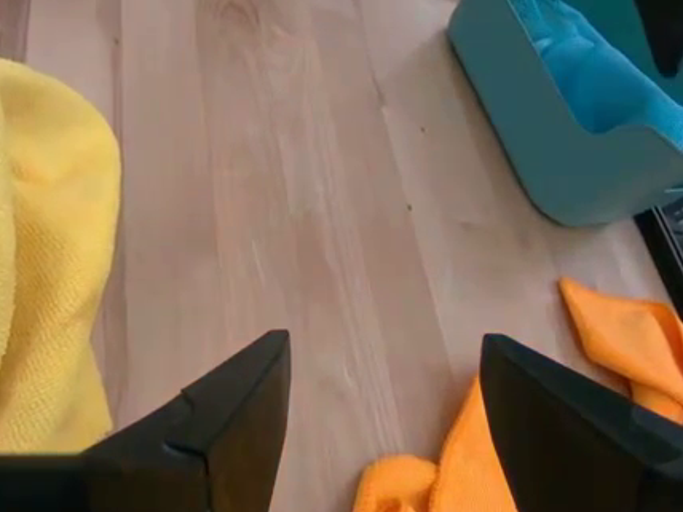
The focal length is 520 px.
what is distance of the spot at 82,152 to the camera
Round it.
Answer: The picture puts the spot at 82,152 at a depth of 22 centimetres.
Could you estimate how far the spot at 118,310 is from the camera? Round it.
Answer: In this image, the depth of the spot at 118,310 is roughly 23 centimetres.
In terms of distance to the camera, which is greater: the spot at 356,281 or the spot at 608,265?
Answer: Looking at the spot at 356,281 and the spot at 608,265, the one further back is the spot at 608,265.
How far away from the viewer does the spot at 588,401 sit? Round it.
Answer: The range from the camera to the spot at 588,401 is 7 centimetres.
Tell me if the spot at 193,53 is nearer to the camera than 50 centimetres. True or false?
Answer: true
